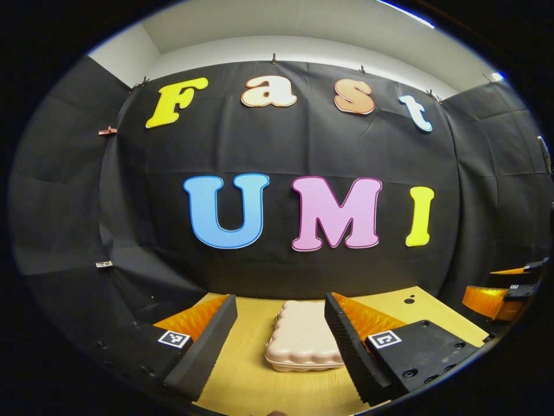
### Is the pink suitcase @ <300, 341> more than 50 cm from where the picture was taken?
A. Yes
B. No
B. No

### Depth estimate for the spot at <182, 153>, please.
A. 65.7 cm
B. 112.0 cm
C. 38.5 cm
A. 65.7 cm

### What's the z-distance of the spot at <188, 282> from the camera?
A. 70.9 cm
B. 120.6 cm
A. 70.9 cm

### Range to the spot at <434, 271>?
A. 62.3 cm
B. 42.2 cm
A. 62.3 cm

### For this image, determine the depth of the spot at <235, 199>.
A. 66.0 cm
B. 34.6 cm
A. 66.0 cm

